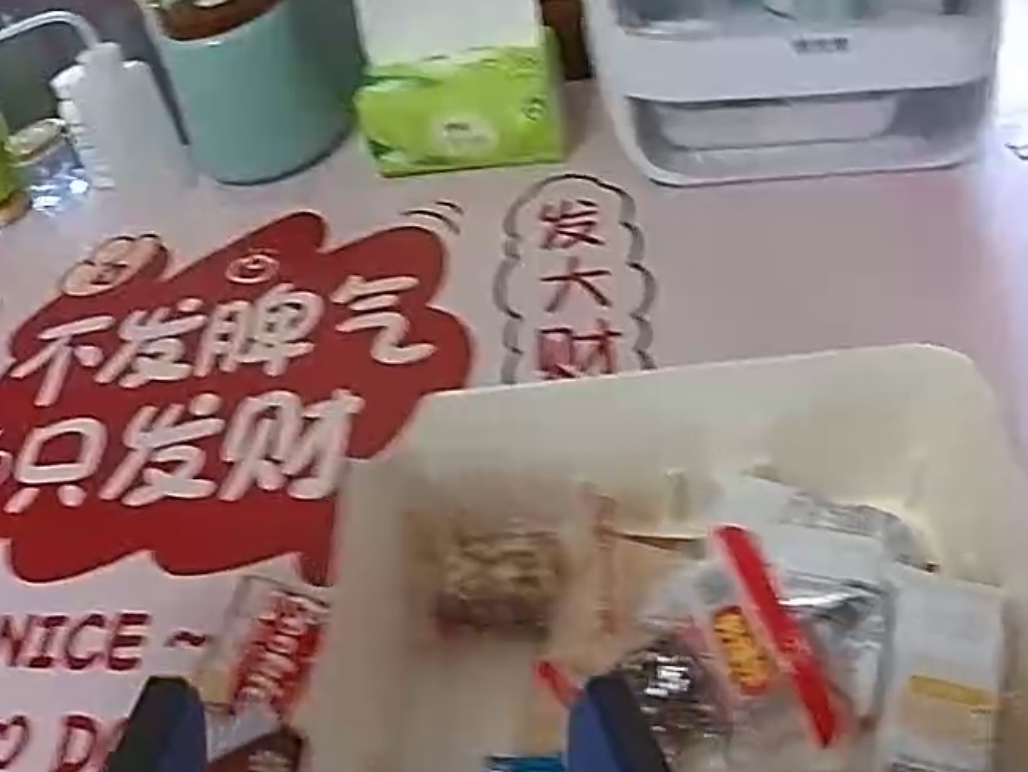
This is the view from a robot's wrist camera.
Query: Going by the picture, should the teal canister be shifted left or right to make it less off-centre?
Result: Right.
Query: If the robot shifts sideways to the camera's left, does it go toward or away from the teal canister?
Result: Toward.
